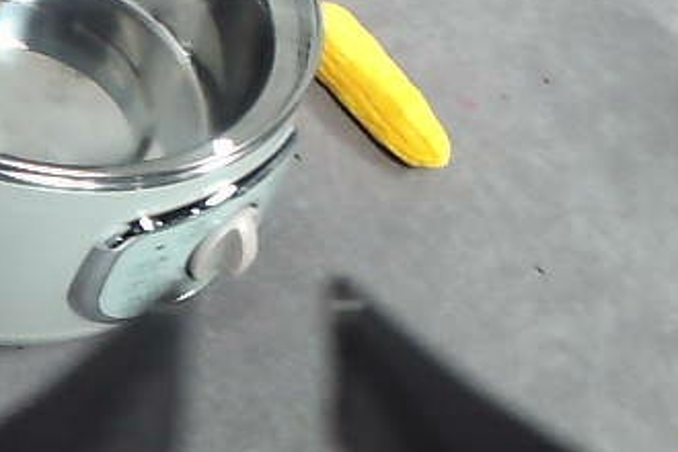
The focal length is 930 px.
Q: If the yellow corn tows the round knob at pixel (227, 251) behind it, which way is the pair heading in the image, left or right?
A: right
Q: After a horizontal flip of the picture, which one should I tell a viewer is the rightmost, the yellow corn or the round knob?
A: the round knob
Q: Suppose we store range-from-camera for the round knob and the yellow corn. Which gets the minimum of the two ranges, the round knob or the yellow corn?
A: the round knob
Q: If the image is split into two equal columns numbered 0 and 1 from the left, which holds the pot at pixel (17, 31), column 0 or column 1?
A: column 0
